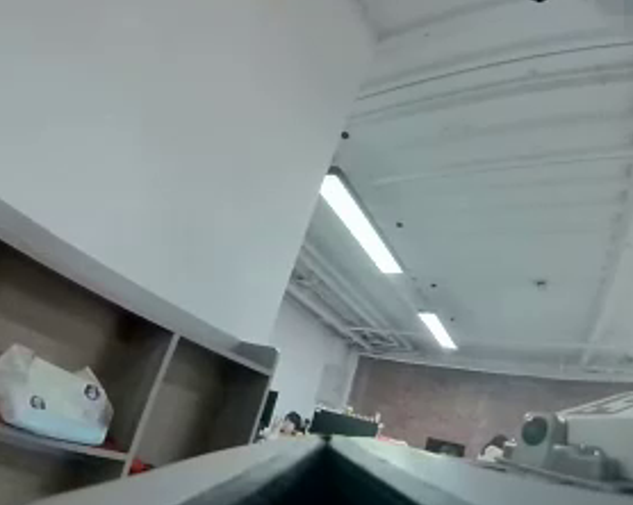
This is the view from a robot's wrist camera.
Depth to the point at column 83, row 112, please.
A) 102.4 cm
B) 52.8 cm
B)
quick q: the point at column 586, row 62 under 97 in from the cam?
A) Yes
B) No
A)
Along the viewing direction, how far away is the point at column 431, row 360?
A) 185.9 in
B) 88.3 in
A)
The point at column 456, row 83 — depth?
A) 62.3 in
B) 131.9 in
A)
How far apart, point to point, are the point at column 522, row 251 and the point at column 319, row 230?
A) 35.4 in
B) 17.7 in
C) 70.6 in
C)
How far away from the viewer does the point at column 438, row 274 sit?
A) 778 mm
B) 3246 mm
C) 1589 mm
B)
